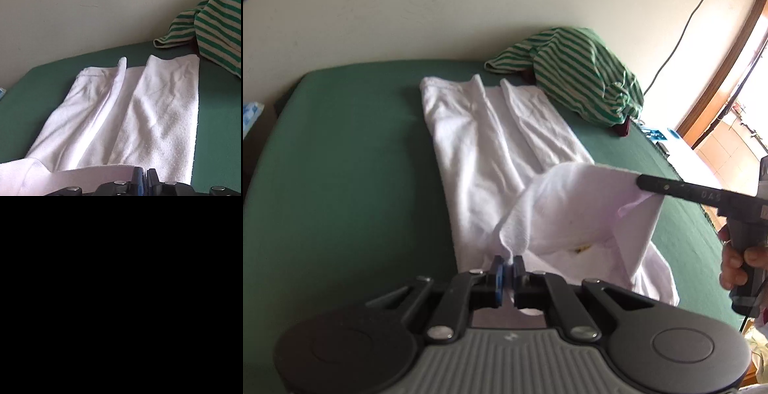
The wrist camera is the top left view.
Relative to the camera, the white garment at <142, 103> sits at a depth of 12 in.
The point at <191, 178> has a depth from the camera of 8 in.
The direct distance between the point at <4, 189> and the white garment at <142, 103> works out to 8 in.
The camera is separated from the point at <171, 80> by 13 in.
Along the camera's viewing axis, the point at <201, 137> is 9 in out.
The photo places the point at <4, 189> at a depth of 7 in.
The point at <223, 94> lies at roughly 11 in from the camera.
